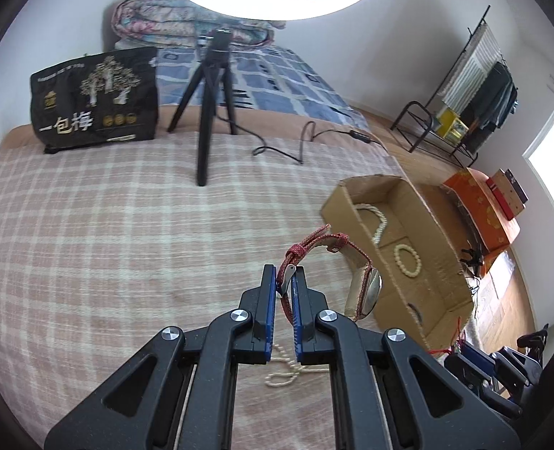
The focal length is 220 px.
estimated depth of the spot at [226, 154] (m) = 0.322
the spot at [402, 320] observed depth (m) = 0.198
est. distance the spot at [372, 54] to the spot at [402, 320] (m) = 1.836
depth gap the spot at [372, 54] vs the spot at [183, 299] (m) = 1.017
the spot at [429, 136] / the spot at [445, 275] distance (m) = 2.353
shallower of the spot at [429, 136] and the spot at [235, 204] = spot at [235, 204]
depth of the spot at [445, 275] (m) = 0.286
